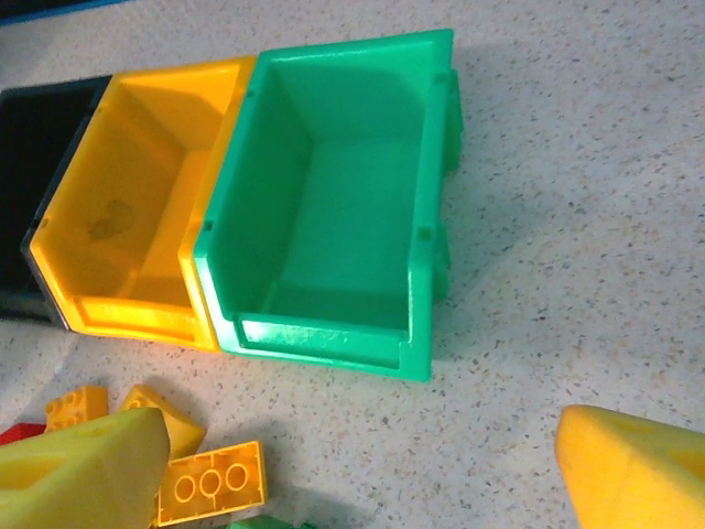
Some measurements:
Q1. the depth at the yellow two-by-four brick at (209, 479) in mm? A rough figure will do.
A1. 235mm

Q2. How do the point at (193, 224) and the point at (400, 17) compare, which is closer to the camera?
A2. the point at (193, 224)

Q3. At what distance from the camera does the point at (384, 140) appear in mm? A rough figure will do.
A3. 308mm

